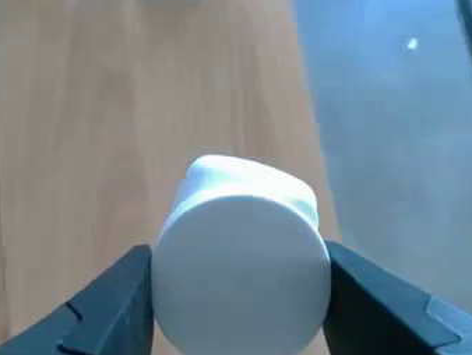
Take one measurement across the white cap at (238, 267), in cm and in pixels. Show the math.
Actual span ≈ 3.7 cm
Opposite edges: (157, 240), (328, 297)
Span in the image = √((328 − 157)² + (297 − 240)²) = 180 px
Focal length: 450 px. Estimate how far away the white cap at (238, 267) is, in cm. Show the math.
Depth = focal length × actual span / span in the image = 450 × 3.7 / 180 = 9.2 cm
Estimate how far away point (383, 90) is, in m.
1.54
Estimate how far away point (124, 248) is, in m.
0.25
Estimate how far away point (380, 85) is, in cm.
154.2
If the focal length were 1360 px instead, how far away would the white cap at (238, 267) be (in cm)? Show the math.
Depth = focal length × actual span / span in the image = 1360 × 3.7 / 180 = 28.0 cm
